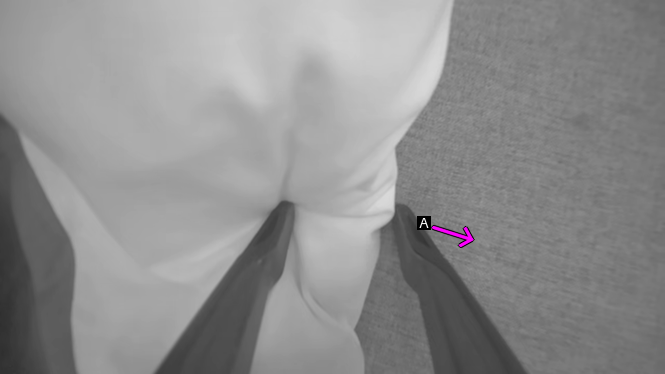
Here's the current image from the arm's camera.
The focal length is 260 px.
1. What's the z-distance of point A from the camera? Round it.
0.10 meters
